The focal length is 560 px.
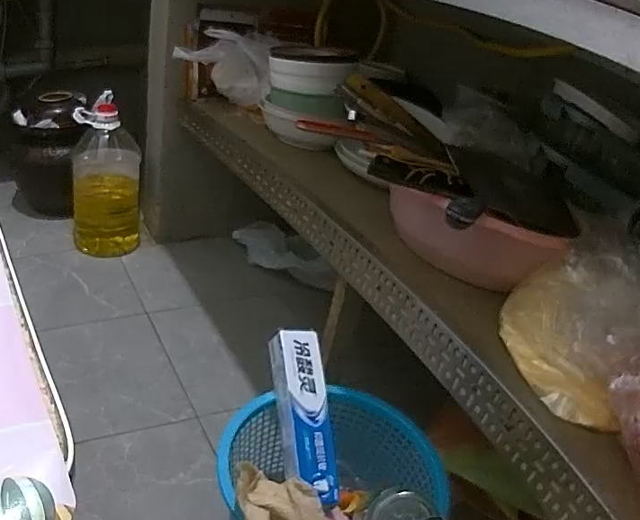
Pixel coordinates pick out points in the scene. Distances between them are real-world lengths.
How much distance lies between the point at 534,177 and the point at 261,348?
570 millimetres

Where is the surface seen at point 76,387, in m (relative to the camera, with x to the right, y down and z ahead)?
(-0.385, 0.198, 0.804)

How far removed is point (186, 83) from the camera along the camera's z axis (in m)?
1.07

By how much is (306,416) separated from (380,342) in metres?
0.30

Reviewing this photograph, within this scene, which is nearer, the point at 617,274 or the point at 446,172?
the point at 617,274

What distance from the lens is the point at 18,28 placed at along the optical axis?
1.26 m

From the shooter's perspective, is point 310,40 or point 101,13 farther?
point 101,13

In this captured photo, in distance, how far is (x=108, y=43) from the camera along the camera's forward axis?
144.5 cm

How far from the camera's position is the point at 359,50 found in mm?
1216

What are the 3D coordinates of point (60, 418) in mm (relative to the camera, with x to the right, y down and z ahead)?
(-109, 66, 208)

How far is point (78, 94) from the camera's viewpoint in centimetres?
132.6

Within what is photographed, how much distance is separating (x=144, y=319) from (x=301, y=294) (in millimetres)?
342

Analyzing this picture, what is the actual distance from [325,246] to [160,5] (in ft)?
2.24

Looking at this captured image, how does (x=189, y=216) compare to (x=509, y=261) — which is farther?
(x=189, y=216)

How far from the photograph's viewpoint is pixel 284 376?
0.58m

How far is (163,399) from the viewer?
32.54 inches

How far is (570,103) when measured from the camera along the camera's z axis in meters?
0.68

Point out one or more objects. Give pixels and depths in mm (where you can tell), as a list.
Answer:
- oil bottle (106, 183): 1117 mm
- low shelf (442, 327): 536 mm
- dark jar (50, 147): 1177 mm
- clear glass jar (392, 516)
- pink basin (478, 237)
